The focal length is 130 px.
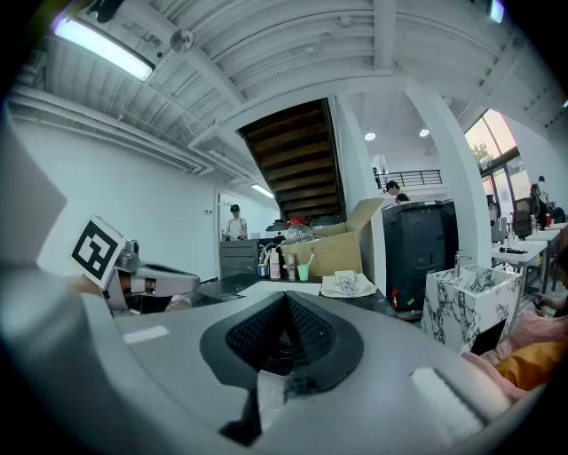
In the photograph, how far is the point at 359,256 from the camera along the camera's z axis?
777 mm

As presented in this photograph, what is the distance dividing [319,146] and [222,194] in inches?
97.01

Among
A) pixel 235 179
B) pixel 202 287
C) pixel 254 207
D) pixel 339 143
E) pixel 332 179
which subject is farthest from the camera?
pixel 254 207

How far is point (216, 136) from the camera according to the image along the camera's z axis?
1847 mm

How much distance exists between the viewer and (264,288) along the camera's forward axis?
74.8 cm

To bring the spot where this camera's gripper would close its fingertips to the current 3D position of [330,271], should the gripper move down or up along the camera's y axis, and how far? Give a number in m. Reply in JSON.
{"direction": "down", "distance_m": 0.255}

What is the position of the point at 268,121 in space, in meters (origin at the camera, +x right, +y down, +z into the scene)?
(-0.254, -1.489, 1.627)

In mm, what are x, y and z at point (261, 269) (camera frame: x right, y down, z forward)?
(-176, 315, 914)

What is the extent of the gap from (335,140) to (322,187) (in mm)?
869

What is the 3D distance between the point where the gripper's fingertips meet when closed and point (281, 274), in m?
0.905

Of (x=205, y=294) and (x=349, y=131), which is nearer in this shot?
(x=205, y=294)

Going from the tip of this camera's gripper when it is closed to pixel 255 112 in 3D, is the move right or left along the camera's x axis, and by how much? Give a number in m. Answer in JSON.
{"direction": "left", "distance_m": 0.369}

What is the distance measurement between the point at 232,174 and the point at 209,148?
3.280 ft

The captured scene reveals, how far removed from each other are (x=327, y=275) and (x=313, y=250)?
0.197m

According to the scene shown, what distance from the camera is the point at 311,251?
88.2 centimetres

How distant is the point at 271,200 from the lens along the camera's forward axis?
4419mm

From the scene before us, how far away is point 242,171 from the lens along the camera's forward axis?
280.5 cm

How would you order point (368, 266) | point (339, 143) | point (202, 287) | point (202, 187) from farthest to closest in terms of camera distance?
1. point (202, 187)
2. point (339, 143)
3. point (368, 266)
4. point (202, 287)

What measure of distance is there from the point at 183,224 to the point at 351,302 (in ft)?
9.145

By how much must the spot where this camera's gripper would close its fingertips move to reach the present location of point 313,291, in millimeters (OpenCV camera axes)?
(148, 289, 531)

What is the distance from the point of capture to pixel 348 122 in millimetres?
1035

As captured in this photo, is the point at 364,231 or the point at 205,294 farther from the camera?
the point at 364,231

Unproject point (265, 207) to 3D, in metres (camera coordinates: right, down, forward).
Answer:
(-0.700, -0.612, 4.535)

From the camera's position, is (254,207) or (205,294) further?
(254,207)

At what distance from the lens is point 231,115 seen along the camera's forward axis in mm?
1311

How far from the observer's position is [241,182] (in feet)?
11.021

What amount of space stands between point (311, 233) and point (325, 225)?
2.490 feet
